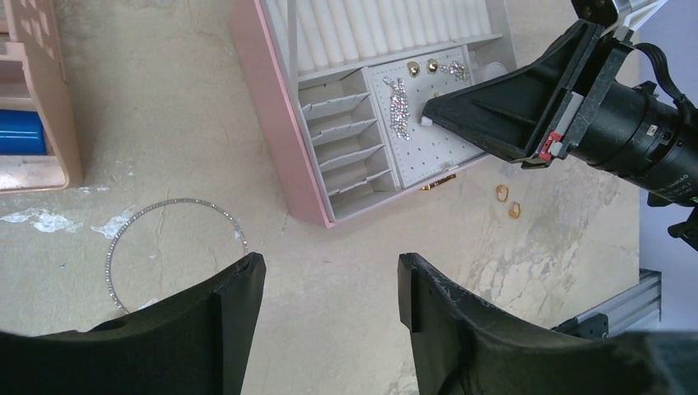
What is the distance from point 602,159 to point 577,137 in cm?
4.2

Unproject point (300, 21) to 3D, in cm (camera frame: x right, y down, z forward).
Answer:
(-3.8, -12.4, 24.4)

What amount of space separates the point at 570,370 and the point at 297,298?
30.4 centimetres

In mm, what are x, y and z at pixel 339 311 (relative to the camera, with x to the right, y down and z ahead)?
(-15, 110, 351)

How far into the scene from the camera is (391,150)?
0.896ft

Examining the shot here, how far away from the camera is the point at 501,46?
1.076ft

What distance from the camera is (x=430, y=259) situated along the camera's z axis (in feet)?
1.322

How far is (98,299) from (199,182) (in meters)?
0.111

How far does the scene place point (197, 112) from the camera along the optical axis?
27.8 cm

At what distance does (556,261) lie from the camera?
1.707 feet

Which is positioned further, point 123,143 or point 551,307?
point 551,307

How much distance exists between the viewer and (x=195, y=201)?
28.2 centimetres

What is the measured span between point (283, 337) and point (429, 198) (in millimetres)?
209

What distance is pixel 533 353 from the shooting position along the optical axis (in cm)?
4.6

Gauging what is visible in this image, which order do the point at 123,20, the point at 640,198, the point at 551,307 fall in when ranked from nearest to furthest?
the point at 123,20, the point at 551,307, the point at 640,198

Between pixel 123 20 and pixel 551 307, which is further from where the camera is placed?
pixel 551 307

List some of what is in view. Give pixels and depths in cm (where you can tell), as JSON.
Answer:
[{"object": "table", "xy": [347, 276], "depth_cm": 35.3}, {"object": "pink jewelry box", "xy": [272, 123], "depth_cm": 27.5}, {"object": "silver bangle", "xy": [177, 201]}]

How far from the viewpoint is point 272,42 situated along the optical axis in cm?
22.6
